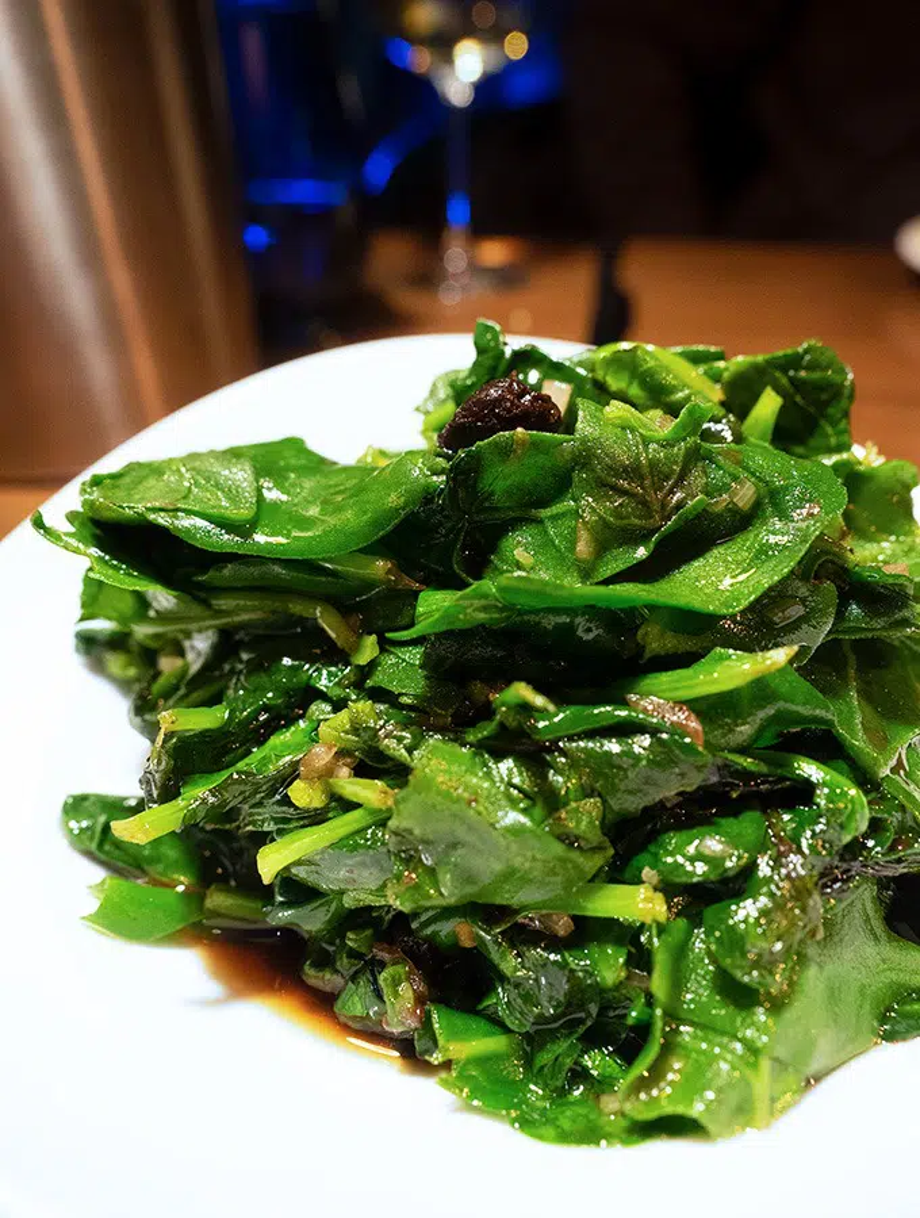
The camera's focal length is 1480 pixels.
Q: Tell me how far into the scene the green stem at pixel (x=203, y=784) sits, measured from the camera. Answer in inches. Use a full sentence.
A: Measured from the camera, the green stem at pixel (x=203, y=784) is 11.8 inches away.
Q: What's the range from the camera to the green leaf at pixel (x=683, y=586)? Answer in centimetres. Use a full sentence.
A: Seen from the camera, the green leaf at pixel (x=683, y=586) lies at a depth of 27.6 centimetres.
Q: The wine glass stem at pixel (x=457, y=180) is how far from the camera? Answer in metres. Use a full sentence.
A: The distance from the camera to the wine glass stem at pixel (x=457, y=180) is 0.681 metres.
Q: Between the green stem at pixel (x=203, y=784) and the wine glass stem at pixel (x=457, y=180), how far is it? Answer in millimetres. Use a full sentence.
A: distance from the wine glass stem at pixel (x=457, y=180) to the green stem at pixel (x=203, y=784) is roughly 450 millimetres
